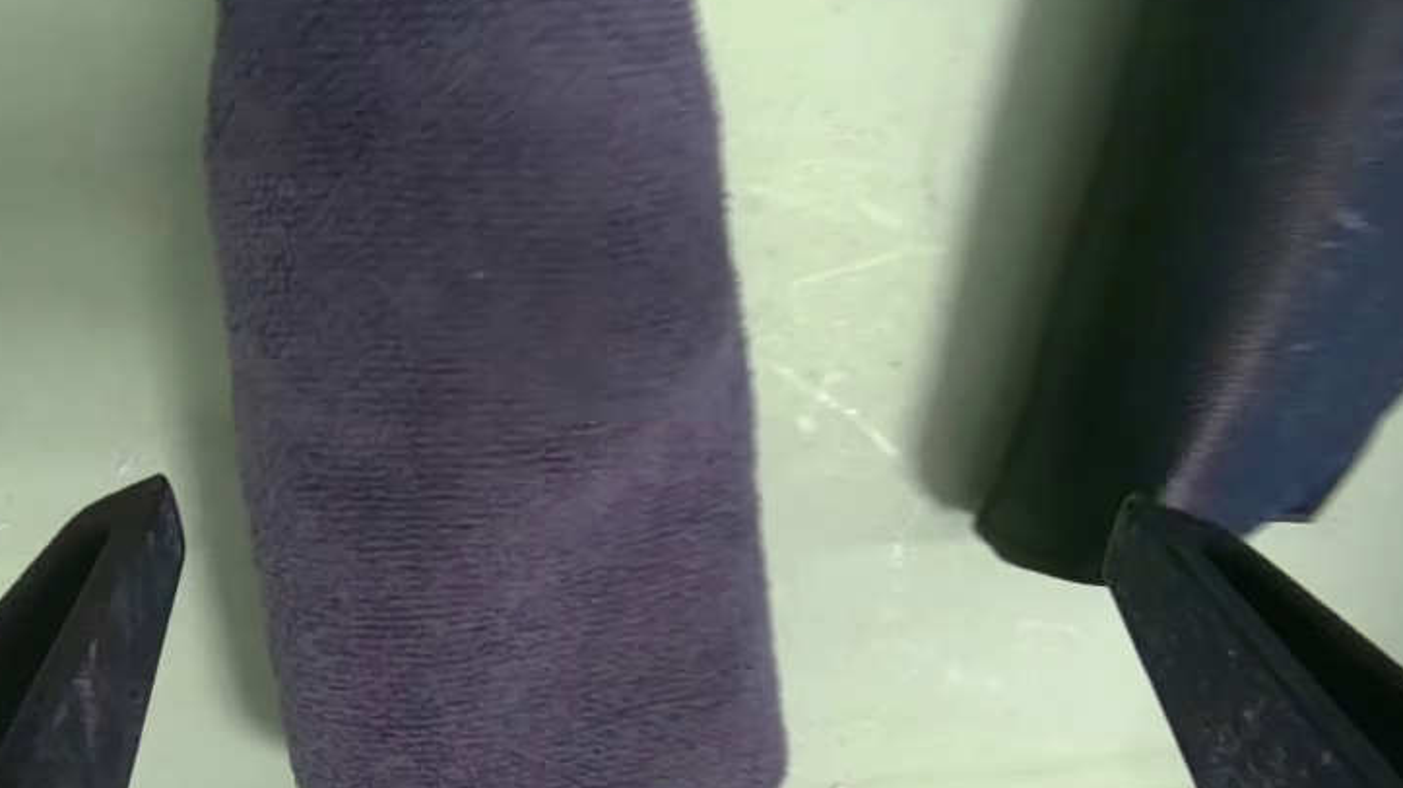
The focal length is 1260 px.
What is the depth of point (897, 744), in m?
0.235
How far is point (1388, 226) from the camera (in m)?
0.174
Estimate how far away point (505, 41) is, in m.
0.135
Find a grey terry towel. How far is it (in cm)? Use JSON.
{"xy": [462, 121], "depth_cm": 13.8}
